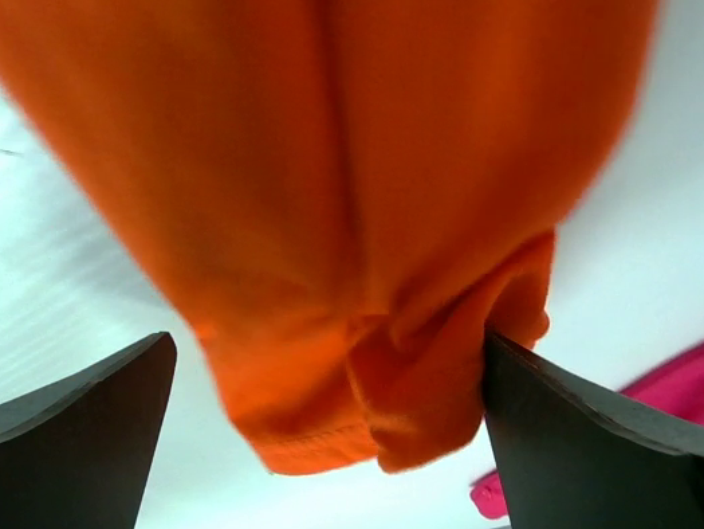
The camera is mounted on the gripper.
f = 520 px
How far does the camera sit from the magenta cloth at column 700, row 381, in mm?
214
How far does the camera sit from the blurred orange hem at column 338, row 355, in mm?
152
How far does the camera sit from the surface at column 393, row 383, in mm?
141
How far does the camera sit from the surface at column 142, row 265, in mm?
127
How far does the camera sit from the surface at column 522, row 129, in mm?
112
